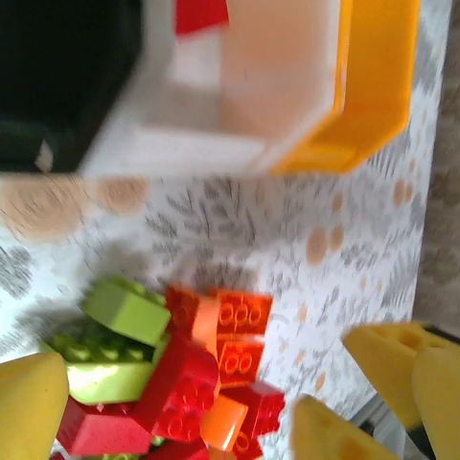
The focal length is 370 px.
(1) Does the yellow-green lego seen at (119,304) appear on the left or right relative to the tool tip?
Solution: left
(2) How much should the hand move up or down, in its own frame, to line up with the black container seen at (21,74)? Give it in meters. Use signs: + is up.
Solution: 0.063
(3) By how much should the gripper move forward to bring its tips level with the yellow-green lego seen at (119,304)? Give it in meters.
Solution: 0.077
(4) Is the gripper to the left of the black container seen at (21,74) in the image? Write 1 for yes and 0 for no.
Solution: 0
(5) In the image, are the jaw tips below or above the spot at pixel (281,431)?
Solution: above
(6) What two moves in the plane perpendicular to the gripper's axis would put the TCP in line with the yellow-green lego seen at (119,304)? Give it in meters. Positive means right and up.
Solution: -0.057, -0.039
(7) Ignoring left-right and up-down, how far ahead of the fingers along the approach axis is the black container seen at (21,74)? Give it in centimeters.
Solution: 9.8
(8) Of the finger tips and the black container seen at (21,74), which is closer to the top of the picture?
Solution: the black container seen at (21,74)
